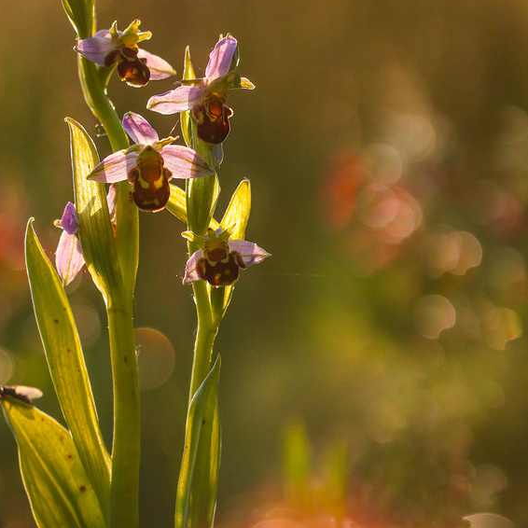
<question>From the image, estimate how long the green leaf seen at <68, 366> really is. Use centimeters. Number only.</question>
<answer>6.3</answer>
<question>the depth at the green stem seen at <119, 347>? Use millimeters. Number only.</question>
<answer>176</answer>
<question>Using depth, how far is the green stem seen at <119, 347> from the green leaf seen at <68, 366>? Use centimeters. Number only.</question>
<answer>1.5</answer>
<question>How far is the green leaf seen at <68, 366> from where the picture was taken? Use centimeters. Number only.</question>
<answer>18.3</answer>
